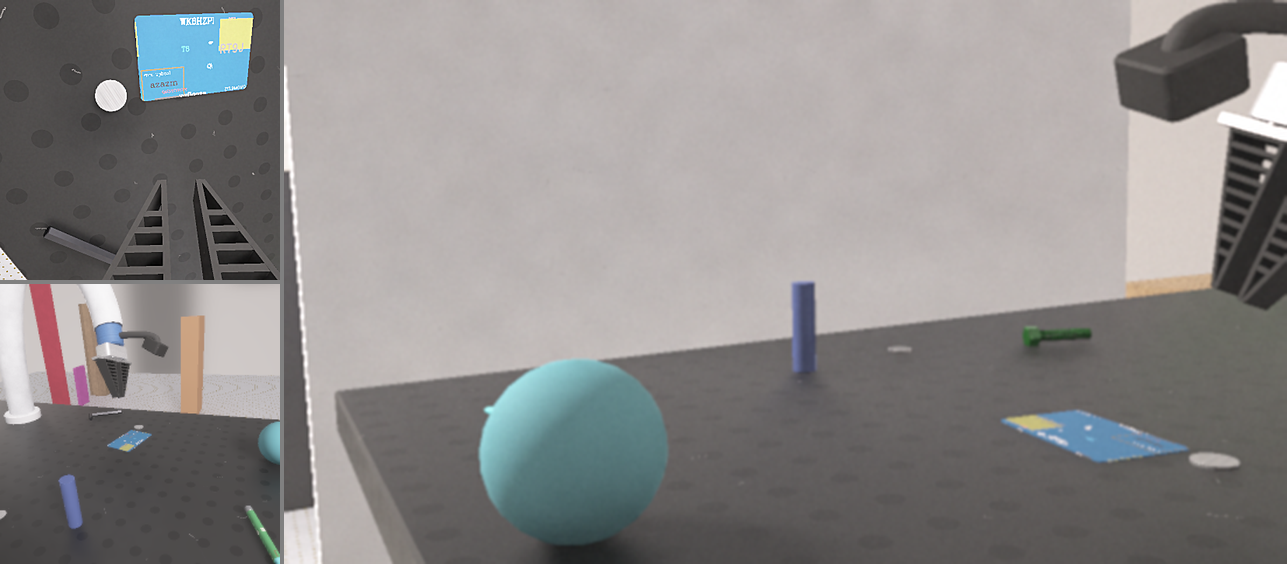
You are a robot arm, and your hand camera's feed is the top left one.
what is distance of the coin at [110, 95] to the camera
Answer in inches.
6.4 in
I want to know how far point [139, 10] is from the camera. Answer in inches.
5.8 in
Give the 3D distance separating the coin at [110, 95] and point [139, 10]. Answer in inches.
2.2 in
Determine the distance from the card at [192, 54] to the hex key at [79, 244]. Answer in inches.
6.7 in
